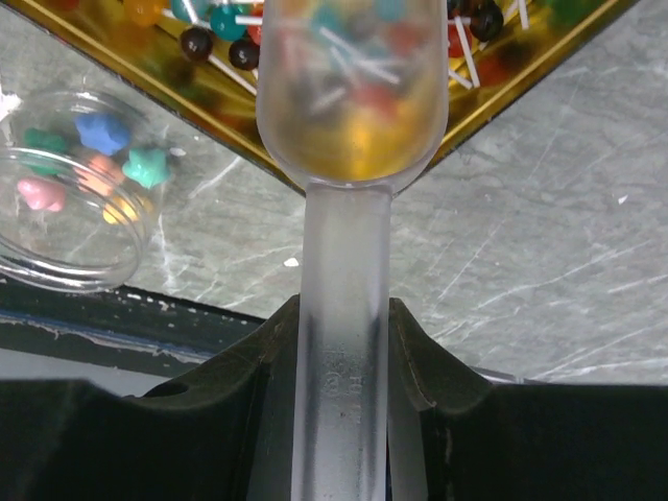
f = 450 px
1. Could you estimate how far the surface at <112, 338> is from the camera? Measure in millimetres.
384mm.
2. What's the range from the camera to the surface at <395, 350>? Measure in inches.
3.9in.
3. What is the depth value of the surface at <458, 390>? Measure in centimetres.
7.2cm.
